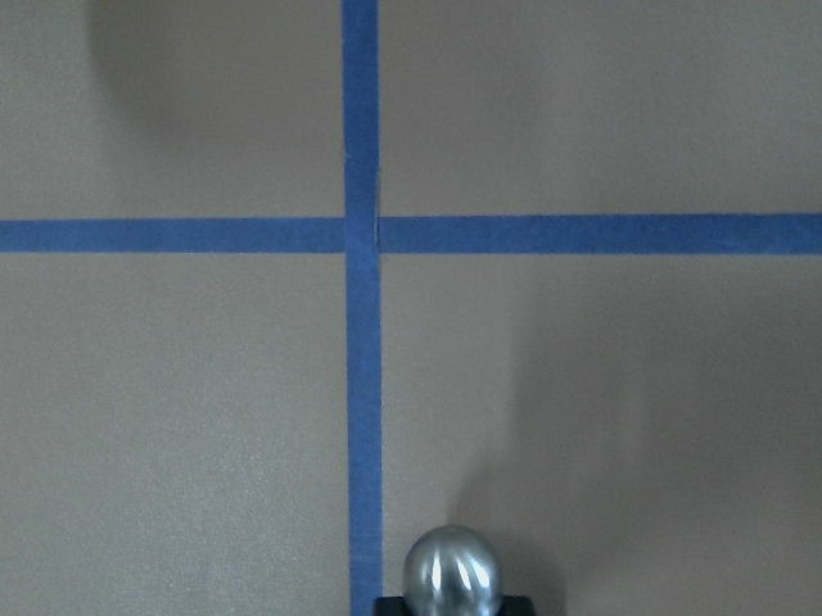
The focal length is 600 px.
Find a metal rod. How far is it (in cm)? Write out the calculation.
Pixel: (454, 578)
Edge pixels: (403, 571), (498, 571)
Size in the image = 498 − 403 = 95 px
Real size ≈ 2.4 cm
Distance from the camera = focal length × real size ÷ size in the image = 600 × 2.4 ÷ 95 = 15.2 cm
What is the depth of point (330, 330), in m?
0.168
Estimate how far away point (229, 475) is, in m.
0.180
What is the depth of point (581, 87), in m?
0.149
